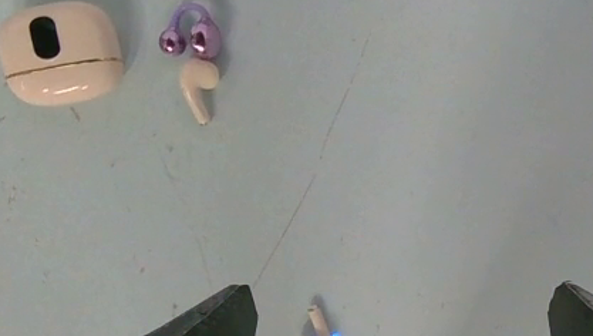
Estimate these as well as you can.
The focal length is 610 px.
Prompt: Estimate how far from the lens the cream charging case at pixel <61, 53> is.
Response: 0.304 metres.

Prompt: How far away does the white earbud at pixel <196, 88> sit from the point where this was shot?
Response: 0.314 metres.

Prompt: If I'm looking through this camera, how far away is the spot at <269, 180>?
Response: 0.317 metres.

